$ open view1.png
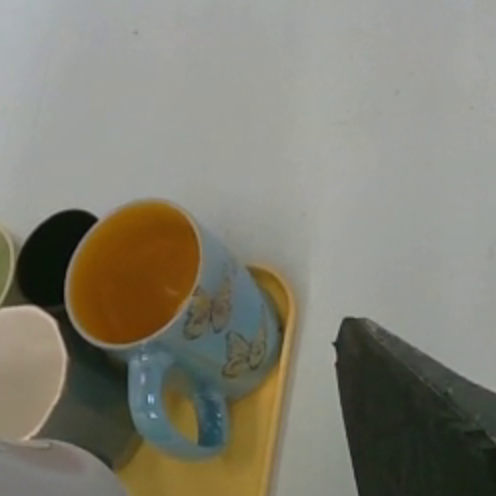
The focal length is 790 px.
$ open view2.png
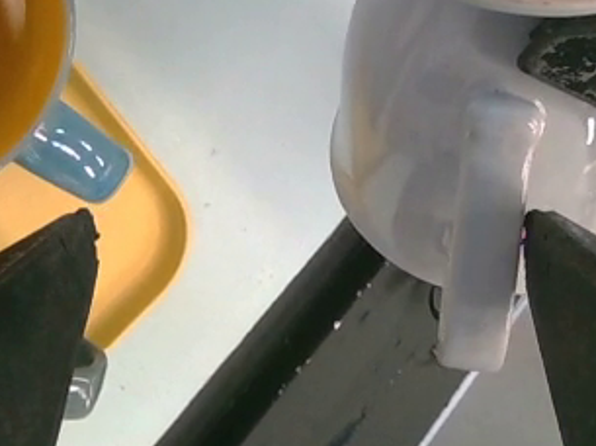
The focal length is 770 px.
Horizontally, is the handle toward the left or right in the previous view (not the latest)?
Left
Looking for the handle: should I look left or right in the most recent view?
Right
